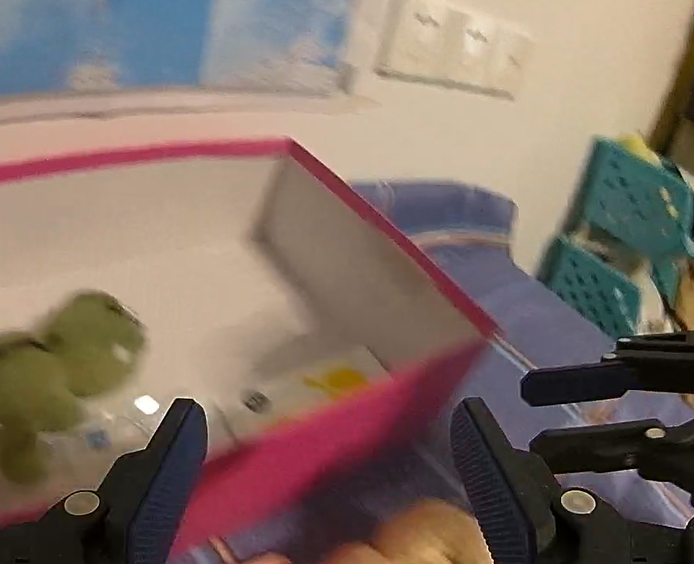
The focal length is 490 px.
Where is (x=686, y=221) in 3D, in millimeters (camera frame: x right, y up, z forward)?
(597, 105, 700)

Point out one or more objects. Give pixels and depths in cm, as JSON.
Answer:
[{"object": "pink box", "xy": [328, 461], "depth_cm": 24.2}, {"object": "green plush toy", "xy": [51, 366], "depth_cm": 21.9}]

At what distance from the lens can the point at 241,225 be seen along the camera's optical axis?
16.72 inches

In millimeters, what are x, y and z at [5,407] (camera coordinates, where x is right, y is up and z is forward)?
(-166, -62, 190)

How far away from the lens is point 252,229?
0.44 m

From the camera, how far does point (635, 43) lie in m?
0.71

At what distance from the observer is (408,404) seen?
0.26 m

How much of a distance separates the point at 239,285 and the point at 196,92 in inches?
6.38

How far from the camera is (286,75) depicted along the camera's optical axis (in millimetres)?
394

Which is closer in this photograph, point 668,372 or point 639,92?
point 668,372

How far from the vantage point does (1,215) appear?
0.27 m

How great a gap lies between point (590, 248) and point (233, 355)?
795 mm

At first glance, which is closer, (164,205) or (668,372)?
(668,372)

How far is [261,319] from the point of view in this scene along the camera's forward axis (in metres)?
0.37

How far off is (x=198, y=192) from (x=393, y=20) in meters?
0.25

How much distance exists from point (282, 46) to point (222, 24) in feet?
0.20

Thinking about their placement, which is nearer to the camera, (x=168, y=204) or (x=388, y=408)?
(x=388, y=408)

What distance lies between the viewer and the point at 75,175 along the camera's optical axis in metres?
0.30
